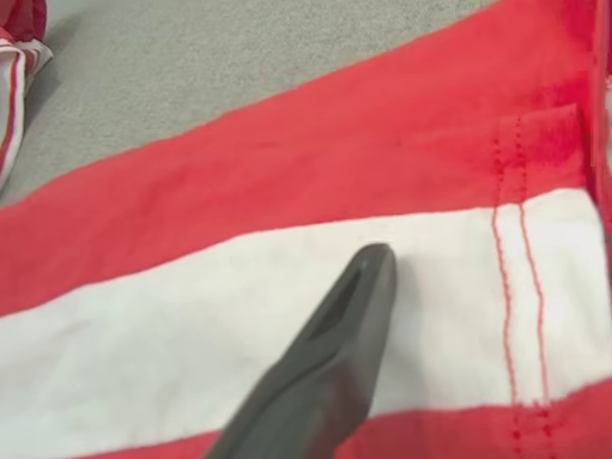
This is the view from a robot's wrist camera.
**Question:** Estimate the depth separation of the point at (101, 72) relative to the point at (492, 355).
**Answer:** 23.0 cm

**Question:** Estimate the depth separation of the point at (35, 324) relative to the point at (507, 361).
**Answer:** 9.2 cm

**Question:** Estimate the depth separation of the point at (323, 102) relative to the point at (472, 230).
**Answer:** 6.7 cm

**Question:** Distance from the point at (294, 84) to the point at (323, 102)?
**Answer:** 2.9 cm

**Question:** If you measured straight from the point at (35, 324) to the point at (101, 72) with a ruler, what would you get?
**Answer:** 17.5 cm

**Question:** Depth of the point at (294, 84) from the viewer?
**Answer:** 20.8 cm

